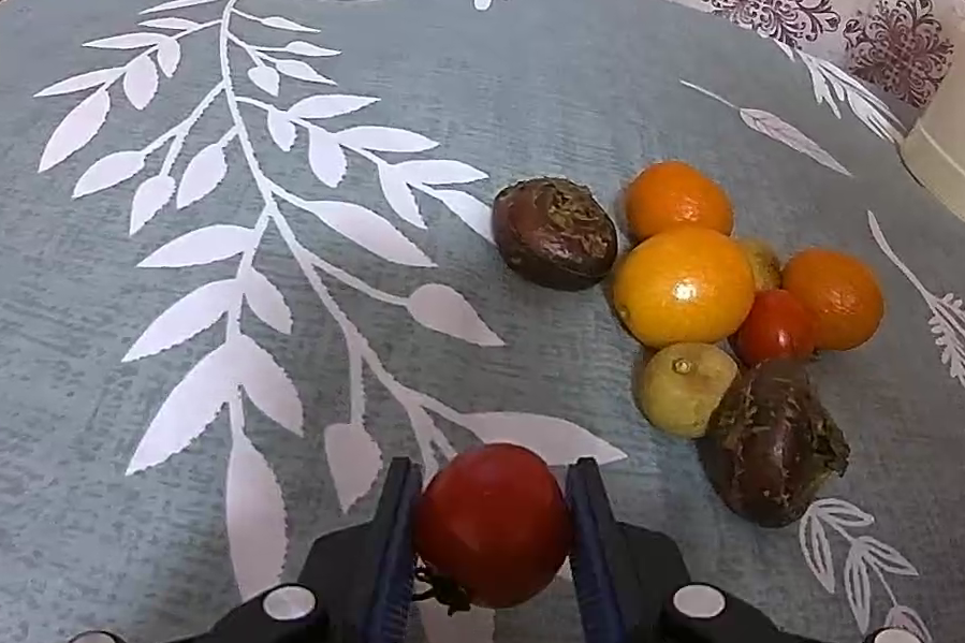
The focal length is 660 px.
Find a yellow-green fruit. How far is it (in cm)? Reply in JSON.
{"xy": [683, 383], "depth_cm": 16.6}
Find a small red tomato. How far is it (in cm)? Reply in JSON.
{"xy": [492, 524], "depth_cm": 10.3}
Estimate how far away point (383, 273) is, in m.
0.193
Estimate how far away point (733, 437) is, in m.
0.152
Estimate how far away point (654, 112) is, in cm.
31.9
